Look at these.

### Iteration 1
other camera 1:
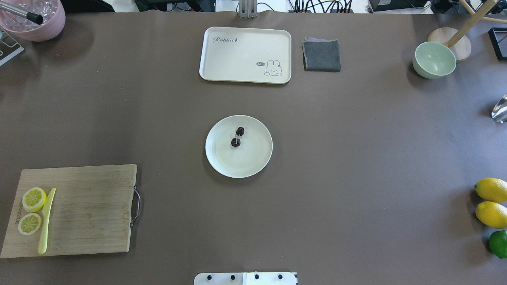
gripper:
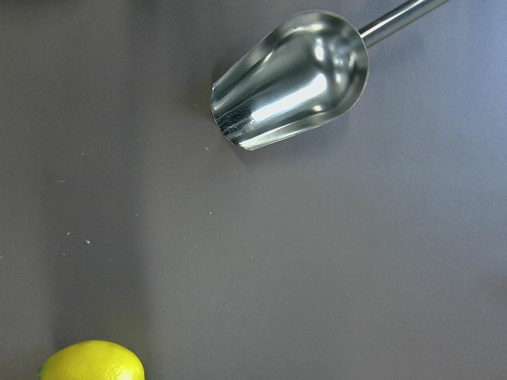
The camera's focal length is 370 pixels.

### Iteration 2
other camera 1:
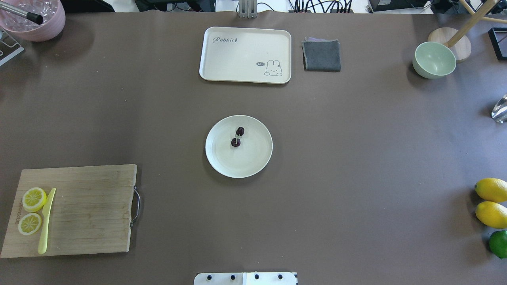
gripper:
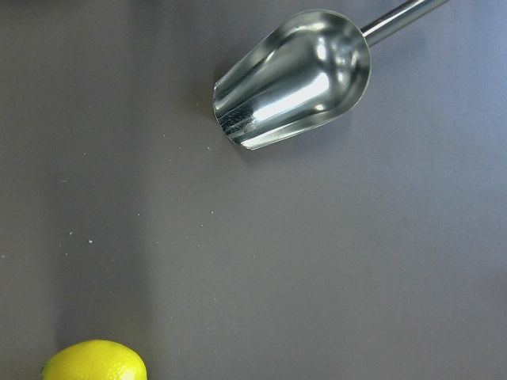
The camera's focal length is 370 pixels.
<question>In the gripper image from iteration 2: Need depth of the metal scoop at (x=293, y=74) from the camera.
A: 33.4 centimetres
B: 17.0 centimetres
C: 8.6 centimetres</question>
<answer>A</answer>
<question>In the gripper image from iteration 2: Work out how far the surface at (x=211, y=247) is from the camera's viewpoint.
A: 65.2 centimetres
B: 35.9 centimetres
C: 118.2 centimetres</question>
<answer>B</answer>
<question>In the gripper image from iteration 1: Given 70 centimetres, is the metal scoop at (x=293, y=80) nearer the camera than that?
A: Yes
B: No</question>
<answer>A</answer>
